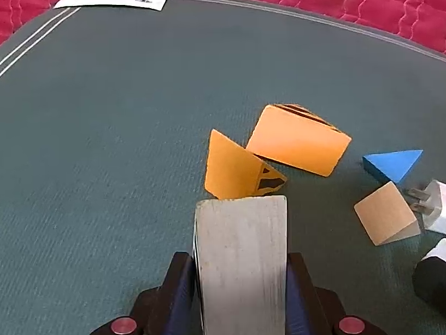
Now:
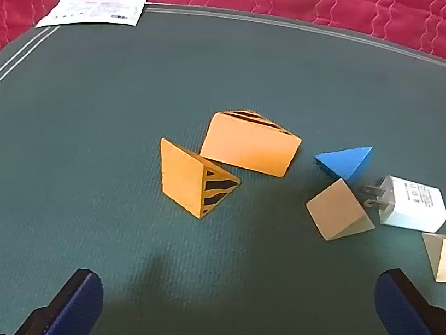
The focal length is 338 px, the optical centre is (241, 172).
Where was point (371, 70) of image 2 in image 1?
[402, 70]
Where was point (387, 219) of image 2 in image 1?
[432, 225]
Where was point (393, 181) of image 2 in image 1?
[440, 186]
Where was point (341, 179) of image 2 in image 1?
[391, 182]
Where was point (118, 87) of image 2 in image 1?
[147, 72]
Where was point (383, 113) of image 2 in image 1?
[418, 115]
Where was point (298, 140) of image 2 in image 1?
[347, 138]
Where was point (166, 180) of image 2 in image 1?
[211, 175]
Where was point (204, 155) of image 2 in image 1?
[250, 149]
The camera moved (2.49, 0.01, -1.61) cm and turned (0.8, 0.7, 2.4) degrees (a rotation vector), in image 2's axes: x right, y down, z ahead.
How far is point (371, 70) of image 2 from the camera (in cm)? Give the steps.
In image 1: (402, 70)
Lens distortion: too large to triangulate
Estimated depth ≈ 39.2 cm
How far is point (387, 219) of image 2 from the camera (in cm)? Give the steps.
In image 1: (432, 225)
Lens distortion: too large to triangulate
Estimated depth ≈ 19.9 cm
